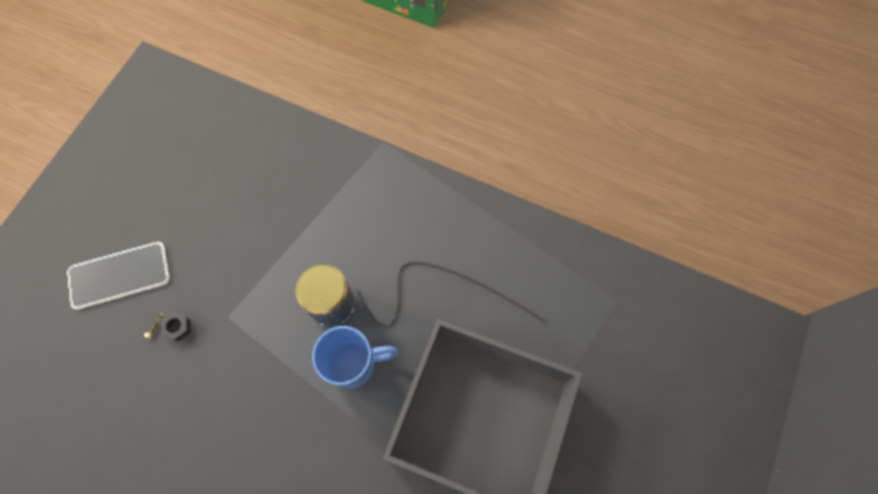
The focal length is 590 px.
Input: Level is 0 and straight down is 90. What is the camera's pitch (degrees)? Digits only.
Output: 70
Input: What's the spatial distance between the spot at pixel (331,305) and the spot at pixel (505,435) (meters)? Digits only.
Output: 0.325
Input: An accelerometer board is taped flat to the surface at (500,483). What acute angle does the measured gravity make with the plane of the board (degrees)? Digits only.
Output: 90
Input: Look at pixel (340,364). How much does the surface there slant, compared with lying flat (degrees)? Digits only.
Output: 0
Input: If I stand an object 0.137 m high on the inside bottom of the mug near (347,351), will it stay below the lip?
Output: No.
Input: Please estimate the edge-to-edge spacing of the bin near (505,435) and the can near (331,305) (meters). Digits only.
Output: 0.133
